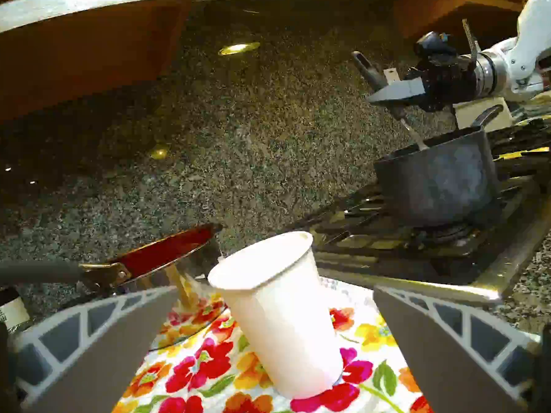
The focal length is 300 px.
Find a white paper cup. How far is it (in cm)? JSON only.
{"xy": [277, 314], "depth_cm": 18.9}
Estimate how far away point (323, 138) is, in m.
0.859
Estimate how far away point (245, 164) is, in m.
0.741
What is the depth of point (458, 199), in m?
0.327
